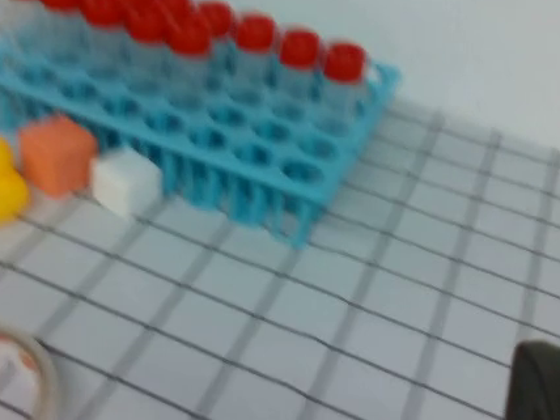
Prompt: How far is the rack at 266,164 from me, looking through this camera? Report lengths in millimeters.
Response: 522 mm, roughly.

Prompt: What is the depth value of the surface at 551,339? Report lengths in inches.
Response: Roughly 20.2 in from the viewpoint.

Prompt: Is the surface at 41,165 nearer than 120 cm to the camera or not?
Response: Yep

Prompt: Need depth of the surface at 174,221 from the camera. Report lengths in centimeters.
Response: It's about 52.6 cm away.

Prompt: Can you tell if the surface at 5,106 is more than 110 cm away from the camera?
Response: Nope

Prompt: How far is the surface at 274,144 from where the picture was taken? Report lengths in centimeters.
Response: I'd estimate 51.6 cm.

